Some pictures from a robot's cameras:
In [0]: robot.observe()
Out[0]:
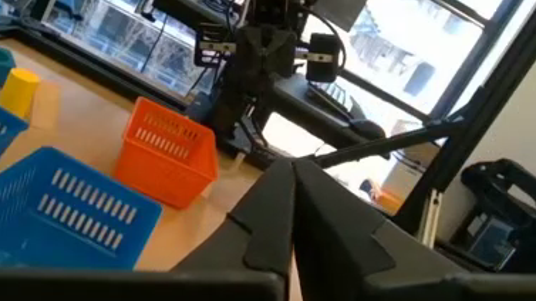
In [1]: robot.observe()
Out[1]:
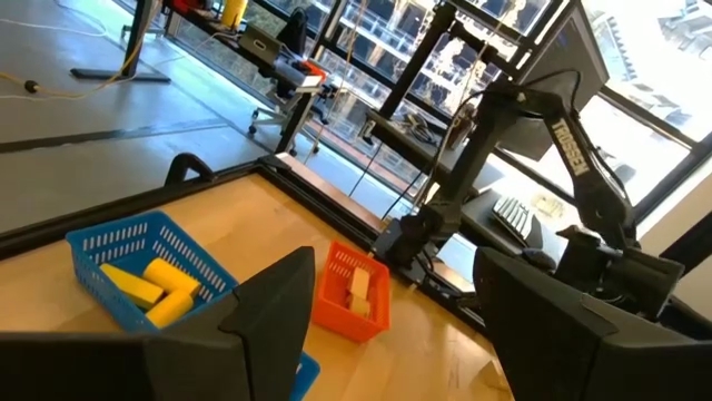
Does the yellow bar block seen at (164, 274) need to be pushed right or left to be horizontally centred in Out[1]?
right
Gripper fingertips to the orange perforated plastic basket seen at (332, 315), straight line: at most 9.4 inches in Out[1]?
Nope
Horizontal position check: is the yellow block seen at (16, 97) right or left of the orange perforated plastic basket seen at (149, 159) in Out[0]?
left
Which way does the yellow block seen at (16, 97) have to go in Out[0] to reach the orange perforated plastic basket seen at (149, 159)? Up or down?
down
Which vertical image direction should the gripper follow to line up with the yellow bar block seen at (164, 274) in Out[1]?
down
